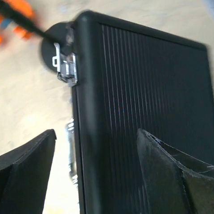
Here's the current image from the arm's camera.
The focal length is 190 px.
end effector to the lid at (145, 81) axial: 72 millimetres
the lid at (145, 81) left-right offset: 51 millimetres to the right
